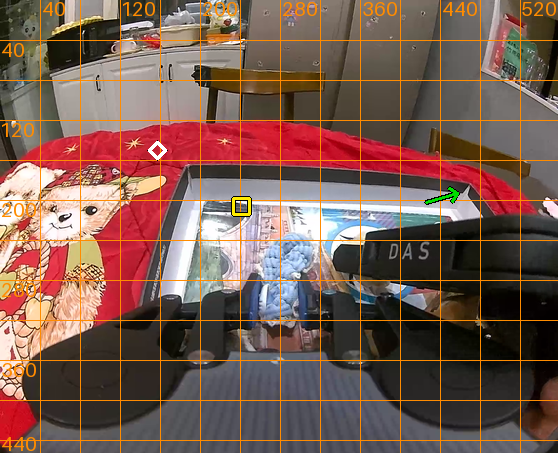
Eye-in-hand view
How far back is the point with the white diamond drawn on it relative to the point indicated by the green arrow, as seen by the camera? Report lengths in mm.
52 mm.

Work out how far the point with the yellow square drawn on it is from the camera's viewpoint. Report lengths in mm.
234 mm.

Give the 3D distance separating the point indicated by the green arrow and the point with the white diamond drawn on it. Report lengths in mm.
389 mm.

